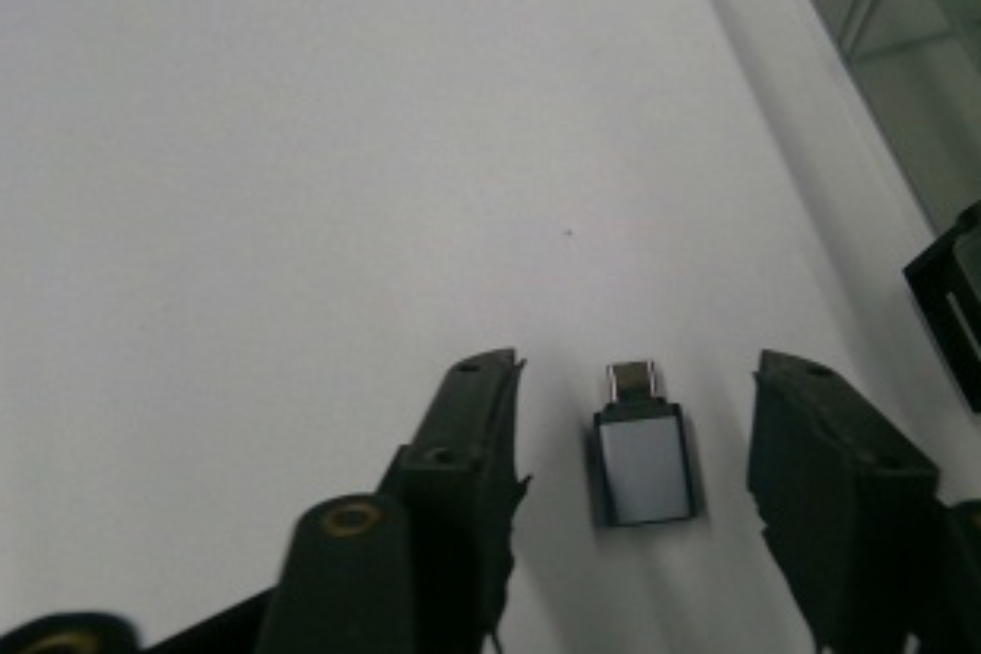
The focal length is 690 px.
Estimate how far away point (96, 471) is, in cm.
11.9
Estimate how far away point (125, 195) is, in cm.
13.5
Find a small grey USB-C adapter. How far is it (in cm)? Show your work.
Pixel: (646, 474)
Endpoints: (631, 362), (649, 523)
Size in the image = sqrt((649 - 631)^2 + (523 - 362)^2) = 162 px
True size: about 2.6 cm
Depth = focal length * true size / size in the image = 690 * 2.6 / 162 = 11.1 cm
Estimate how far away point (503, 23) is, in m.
0.143
